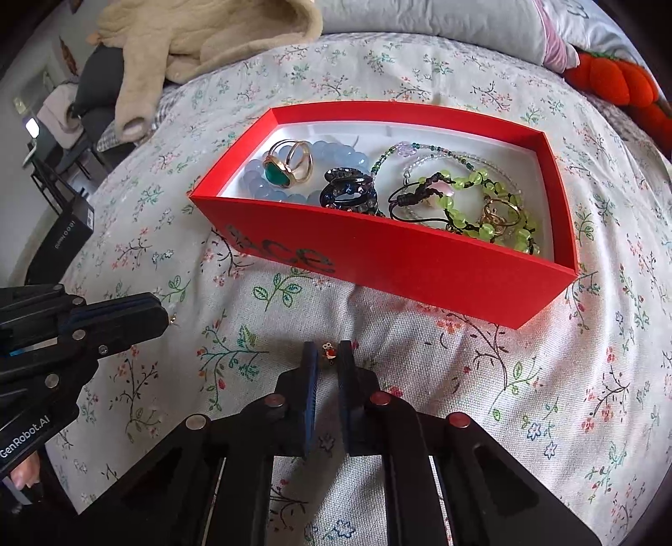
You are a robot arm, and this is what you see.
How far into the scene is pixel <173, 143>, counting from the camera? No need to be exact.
Roughly 29 cm.
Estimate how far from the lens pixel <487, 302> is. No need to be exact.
Roughly 9 cm.
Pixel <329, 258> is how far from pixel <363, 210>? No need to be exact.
Roughly 3 cm.
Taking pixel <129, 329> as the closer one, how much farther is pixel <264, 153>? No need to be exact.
Roughly 5 cm.
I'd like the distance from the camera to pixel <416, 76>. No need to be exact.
Roughly 24 cm.
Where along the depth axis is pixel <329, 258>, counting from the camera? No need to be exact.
Roughly 12 cm.
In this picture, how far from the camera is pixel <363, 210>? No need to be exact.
Roughly 11 cm.
